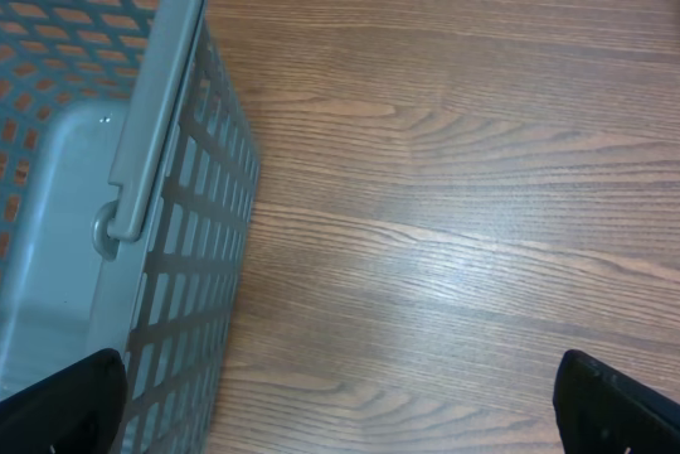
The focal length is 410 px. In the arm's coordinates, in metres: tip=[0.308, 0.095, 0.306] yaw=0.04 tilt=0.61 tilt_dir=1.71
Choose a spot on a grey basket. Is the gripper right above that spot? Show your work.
Grey basket: at (95, 163)
Spot straight below the gripper: (355, 310)
Error right in the image: about -0.282 m
Error up in the image: about 0.153 m
Image right, in the arm's axes = (cos(yaw), sin(yaw)) = (cos(0.04), sin(0.04)) = (0.999, 0.040)
Image up, in the arm's axes = (-sin(yaw), cos(yaw)) = (-0.040, 0.999)
Move = error right * image right + error up * image up = -0.282 * (0.999, 0.040) + 0.153 * (-0.040, 0.999) = (-0.288, 0.142) m
Target = tip + move = (0.308, 0.095) + (-0.288, 0.142) = (0.020, 0.237) m
Length of the move = sqrt((-0.288)^2 + 0.142^2) = 0.321 m
Lined up (within 0.02 m)? 0.321 >= 0.02, so no
